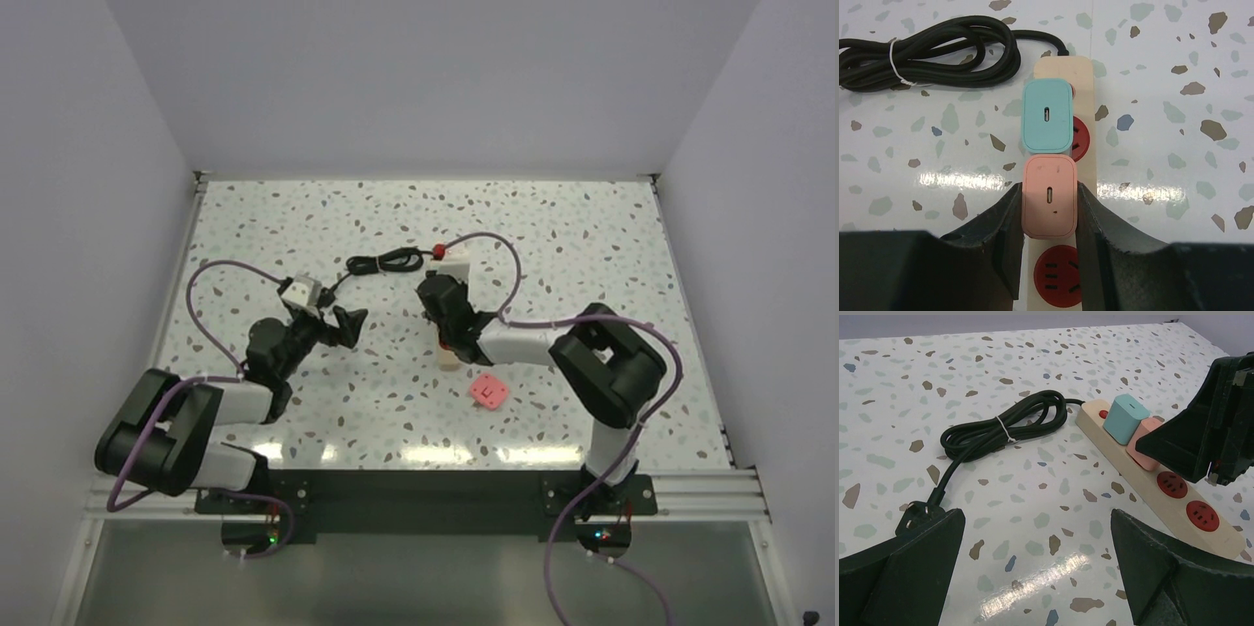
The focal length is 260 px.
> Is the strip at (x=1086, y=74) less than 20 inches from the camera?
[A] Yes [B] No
[A]
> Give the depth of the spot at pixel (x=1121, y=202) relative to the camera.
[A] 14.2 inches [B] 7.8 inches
[B]
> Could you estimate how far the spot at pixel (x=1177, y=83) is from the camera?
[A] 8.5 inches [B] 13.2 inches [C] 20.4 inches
[A]
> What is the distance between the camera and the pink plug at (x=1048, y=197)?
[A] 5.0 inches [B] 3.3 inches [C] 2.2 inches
[A]
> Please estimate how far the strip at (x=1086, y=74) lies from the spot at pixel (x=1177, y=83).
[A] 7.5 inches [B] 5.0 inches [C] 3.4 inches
[C]
